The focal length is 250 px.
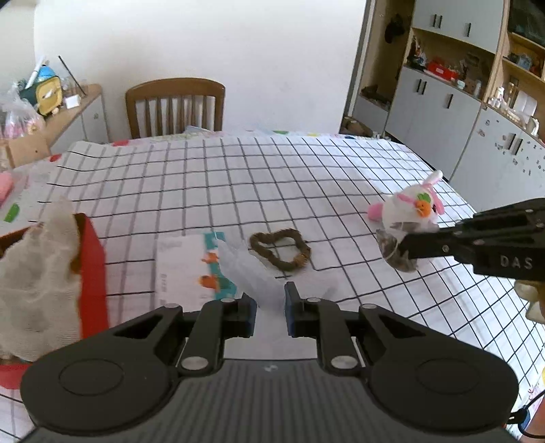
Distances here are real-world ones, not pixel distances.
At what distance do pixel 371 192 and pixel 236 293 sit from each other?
0.330 metres

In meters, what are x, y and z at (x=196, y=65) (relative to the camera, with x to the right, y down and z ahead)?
(-0.329, -0.720, 0.945)

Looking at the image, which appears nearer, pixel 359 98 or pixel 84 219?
pixel 84 219

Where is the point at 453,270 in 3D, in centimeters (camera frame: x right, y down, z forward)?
(29.2, 6.9, 32.4)

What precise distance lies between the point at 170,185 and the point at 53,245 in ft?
0.749

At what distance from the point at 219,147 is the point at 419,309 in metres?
0.461

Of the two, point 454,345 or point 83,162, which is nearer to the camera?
point 454,345

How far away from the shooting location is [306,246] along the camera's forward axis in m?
0.319

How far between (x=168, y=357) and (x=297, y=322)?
49 mm

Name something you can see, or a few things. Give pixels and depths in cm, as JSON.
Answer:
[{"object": "wooden chair", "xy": [174, 106], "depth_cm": 100.6}, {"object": "small pouch", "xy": [396, 249], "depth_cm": 17.7}]

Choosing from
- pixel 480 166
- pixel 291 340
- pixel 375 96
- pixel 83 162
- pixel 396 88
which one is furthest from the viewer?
pixel 375 96

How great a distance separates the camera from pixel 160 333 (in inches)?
2.84

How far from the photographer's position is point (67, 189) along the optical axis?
1.167 ft

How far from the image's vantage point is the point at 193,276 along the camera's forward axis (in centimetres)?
25.2

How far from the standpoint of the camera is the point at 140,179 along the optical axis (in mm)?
400

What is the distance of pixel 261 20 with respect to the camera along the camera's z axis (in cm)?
87.1

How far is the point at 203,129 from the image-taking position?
1.022 metres

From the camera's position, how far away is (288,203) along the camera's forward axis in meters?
0.395
